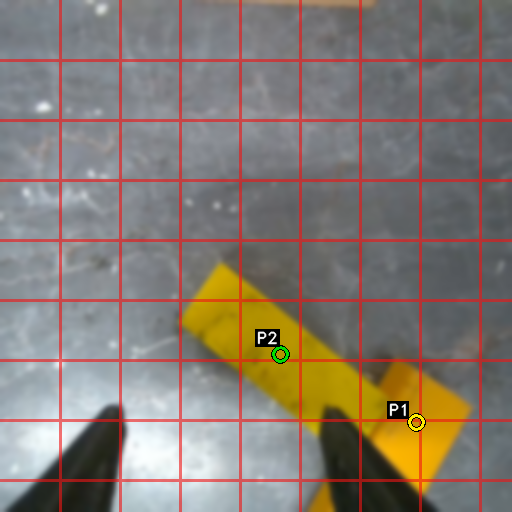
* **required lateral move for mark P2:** right
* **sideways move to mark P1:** right: 0.079 m
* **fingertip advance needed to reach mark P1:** 0.016 m
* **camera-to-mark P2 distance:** 0.121 m
